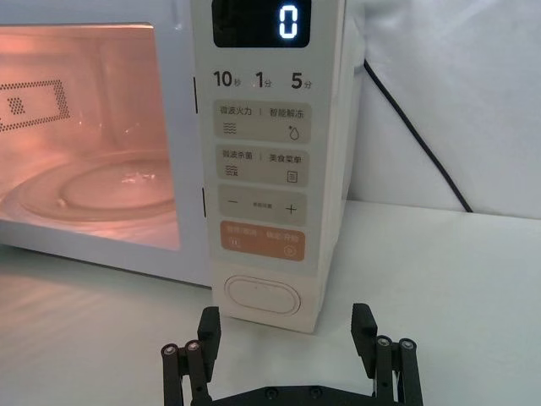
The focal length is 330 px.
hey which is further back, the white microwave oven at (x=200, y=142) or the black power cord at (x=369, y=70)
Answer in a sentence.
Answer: Out of the white microwave oven at (x=200, y=142) and the black power cord at (x=369, y=70), the one further from the camera is the black power cord.
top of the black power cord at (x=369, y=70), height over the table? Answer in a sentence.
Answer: Measured up from the table, the highest point of the black power cord at (x=369, y=70) is at 0.186 m.
